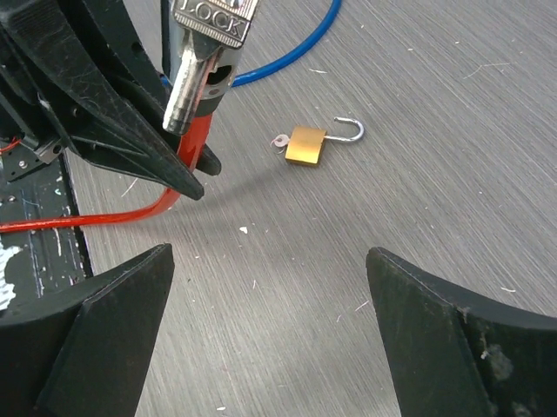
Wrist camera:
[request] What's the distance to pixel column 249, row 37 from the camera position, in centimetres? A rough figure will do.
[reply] Somewhere near 51 cm.
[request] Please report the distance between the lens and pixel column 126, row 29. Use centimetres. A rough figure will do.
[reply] Roughly 17 cm from the viewpoint.
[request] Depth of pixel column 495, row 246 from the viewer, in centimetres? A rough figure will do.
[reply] 34 cm, roughly.
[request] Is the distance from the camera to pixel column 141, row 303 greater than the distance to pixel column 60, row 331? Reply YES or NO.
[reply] YES.
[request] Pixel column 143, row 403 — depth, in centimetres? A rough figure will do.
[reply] 35 cm, roughly.
